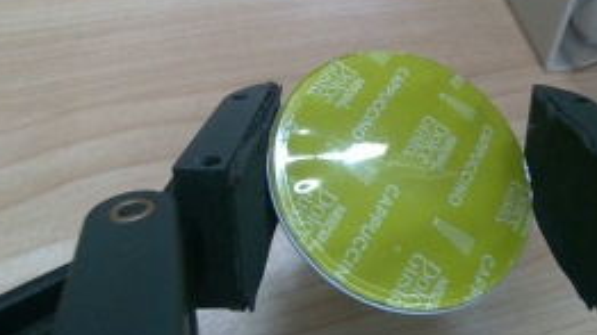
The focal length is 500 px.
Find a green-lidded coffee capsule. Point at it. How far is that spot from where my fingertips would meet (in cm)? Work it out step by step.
Where the fingertips would meet: pixel (395, 108), depth ≈ 10.8 cm
Green-lidded coffee capsule: pixel (399, 176), depth ≈ 8.2 cm
Ahead = object depth - fingertip depth = 8.2 - 10.8 = -2.6 cm
Right of the fingertips ≈ 0.0 cm
Down from the fingertips ≈ 1.2 cm
Distance = sqrt(ahead^2 + right^2 + down^2) = sqrt((-2.6)^2 + 0.0^2 + 1.2^2) = 2.9 cm
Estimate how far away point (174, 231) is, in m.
0.065
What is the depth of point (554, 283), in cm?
14.7
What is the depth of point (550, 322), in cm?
14.0
